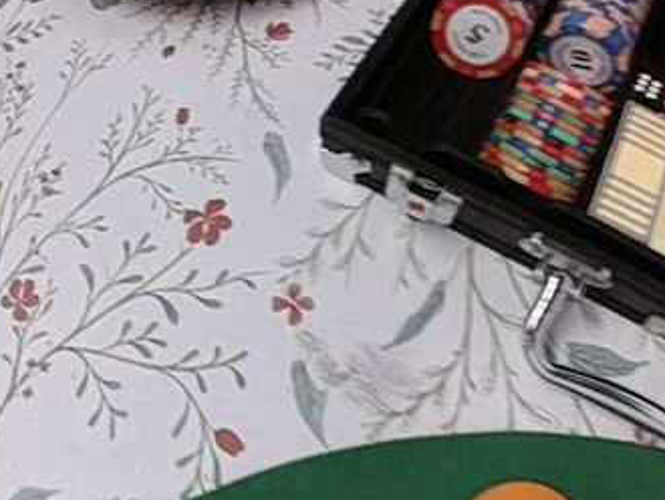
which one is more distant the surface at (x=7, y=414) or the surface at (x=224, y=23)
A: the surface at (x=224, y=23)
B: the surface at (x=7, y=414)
A
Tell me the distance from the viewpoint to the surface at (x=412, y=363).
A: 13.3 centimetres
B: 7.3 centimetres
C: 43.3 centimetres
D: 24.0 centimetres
D
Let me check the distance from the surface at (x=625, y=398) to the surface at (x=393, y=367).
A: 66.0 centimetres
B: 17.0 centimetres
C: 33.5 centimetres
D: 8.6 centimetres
D
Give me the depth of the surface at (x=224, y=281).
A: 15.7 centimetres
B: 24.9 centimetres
B
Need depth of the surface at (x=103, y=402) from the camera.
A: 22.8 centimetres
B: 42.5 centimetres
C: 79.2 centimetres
A
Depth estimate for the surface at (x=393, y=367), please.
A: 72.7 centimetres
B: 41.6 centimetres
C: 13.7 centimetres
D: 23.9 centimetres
D
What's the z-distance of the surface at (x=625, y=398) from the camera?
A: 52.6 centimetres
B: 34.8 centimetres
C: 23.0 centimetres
C
